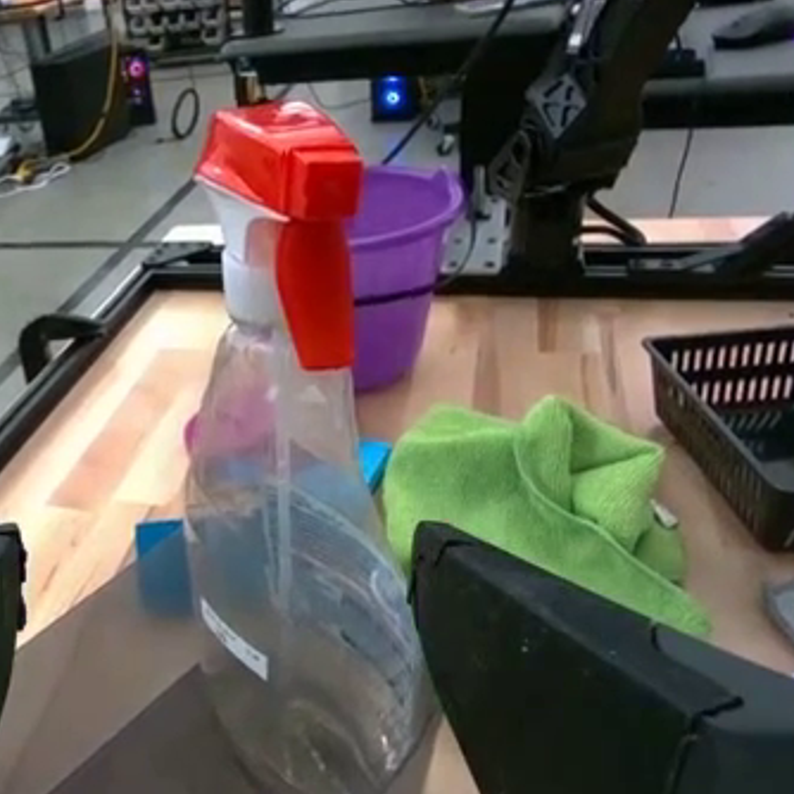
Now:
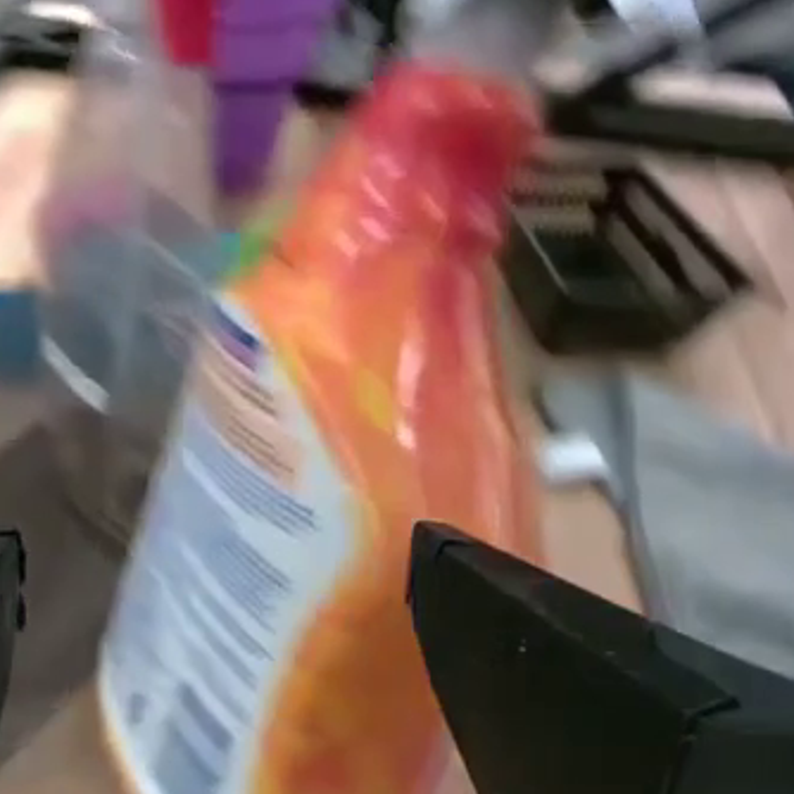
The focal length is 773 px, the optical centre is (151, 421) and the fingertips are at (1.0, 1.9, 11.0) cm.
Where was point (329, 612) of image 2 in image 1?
out of view
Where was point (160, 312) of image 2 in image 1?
[314, 556]
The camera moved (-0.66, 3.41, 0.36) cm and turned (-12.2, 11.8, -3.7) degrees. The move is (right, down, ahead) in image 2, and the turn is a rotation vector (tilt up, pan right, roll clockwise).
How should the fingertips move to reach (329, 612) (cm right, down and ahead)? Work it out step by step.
Same point in image 1: out of view, so can't triangulate
Depth by eye ≈ 14.3 cm
Right of the camera = (x - centre x) × depth / focal length = (329 - 151) × 14.3 / 773 = 3.3 cm
Down from the camera = (y - centre y) × depth / focal length = (612 - 421) × 14.3 / 773 = 3.5 cm
From the fingertips = (right, down, depth) - fingertips = (3.3, 3.5, 14.3) - (1.0, 1.9, 11.0) = (2.3, 1.6, 3.3) cm
Would closing now pinch that exact spot? no
